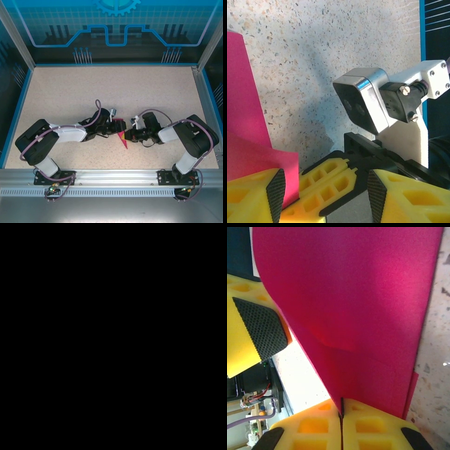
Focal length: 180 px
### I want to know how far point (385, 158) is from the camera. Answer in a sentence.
Point (385, 158) has a depth from the camera of 13.3 cm.

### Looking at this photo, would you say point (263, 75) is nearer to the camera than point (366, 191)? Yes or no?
no

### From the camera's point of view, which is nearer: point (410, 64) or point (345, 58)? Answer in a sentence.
Between point (410, 64) and point (345, 58), the one that comes first in depth is point (345, 58).

